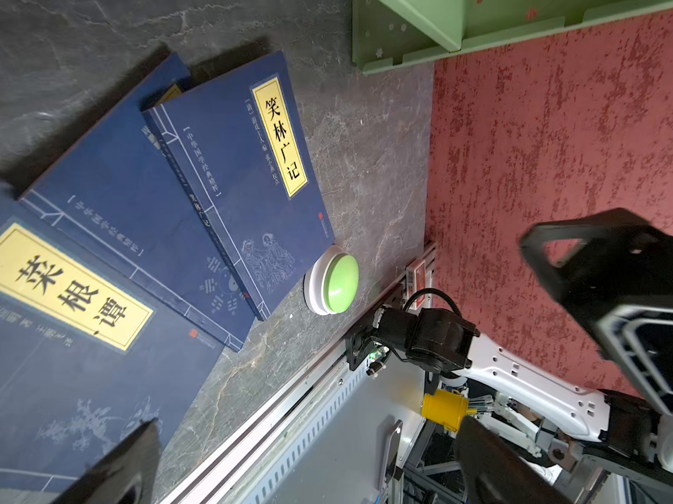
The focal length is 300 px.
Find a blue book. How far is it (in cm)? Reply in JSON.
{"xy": [227, 130], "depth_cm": 22.8}
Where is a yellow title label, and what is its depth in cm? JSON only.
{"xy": [22, 265], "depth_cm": 15.6}
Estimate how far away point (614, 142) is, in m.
0.502
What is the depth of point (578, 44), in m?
0.490
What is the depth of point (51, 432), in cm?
17.5
